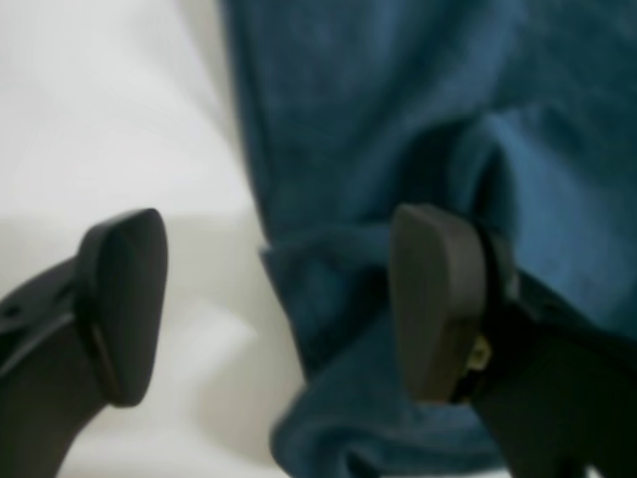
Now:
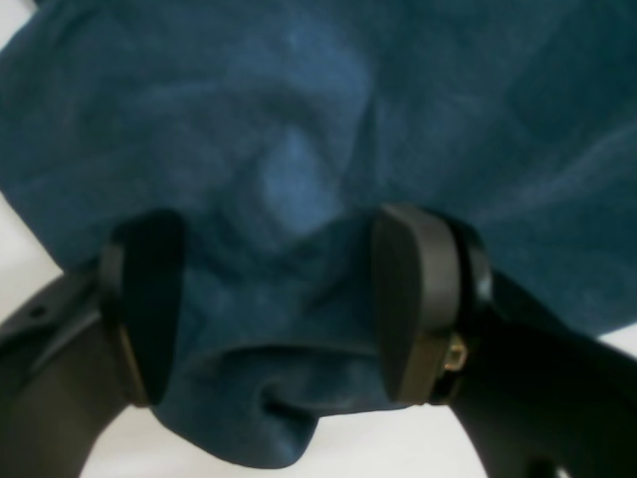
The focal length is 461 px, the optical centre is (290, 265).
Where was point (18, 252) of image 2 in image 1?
hidden
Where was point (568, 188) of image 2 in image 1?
hidden
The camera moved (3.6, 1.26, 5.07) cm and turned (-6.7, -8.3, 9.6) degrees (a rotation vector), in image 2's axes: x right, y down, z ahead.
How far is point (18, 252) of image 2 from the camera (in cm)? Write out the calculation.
Match in image 1: hidden, so can't triangulate
Estimated depth ≈ 15.7 cm
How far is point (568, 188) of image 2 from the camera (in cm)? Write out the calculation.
Match in image 1: hidden, so can't triangulate
Estimated depth ≈ 10.9 cm
